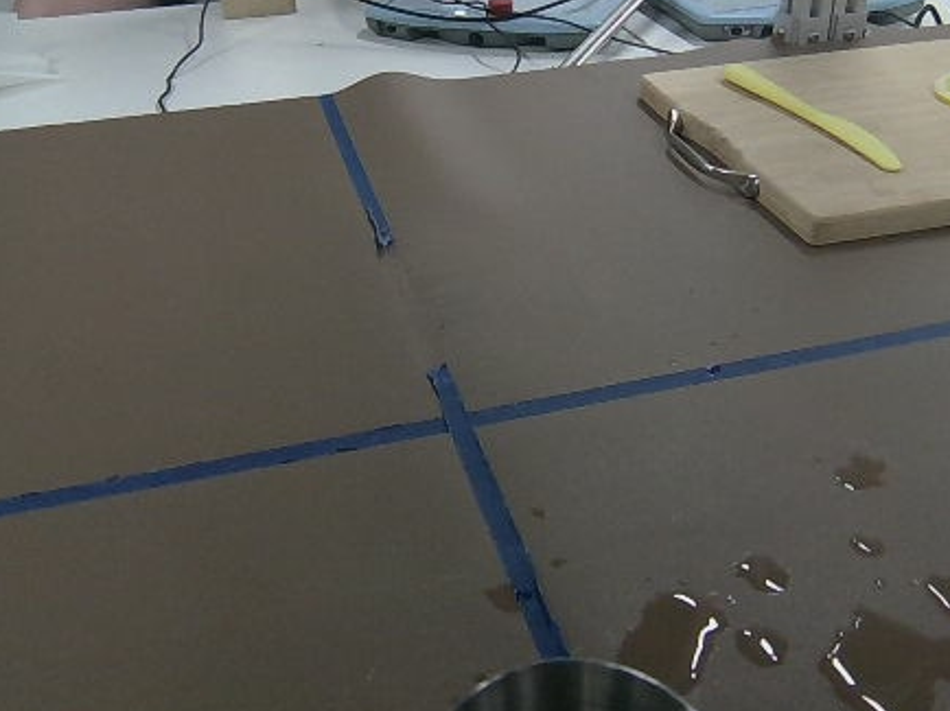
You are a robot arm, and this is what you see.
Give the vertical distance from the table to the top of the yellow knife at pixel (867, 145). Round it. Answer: It reaches 1 in.
